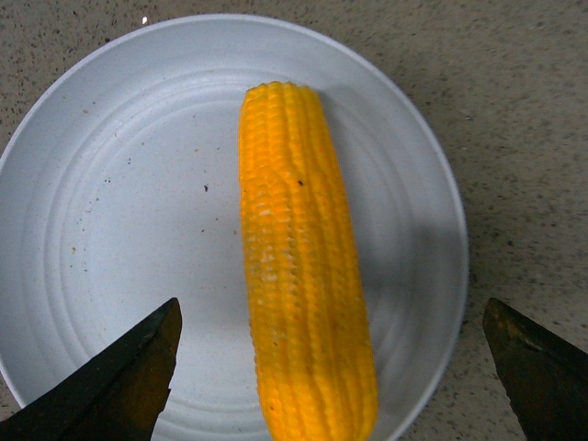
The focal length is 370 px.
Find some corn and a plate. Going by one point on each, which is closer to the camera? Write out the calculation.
Corn: pixel (317, 390), depth ≈ 13.3 cm
Plate: pixel (119, 186), depth ≈ 18.7 cm
Depths: 13.3 < 18.7
Closer to the camera: corn
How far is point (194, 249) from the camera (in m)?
0.184
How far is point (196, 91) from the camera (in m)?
0.184
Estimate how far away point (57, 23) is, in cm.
20.5
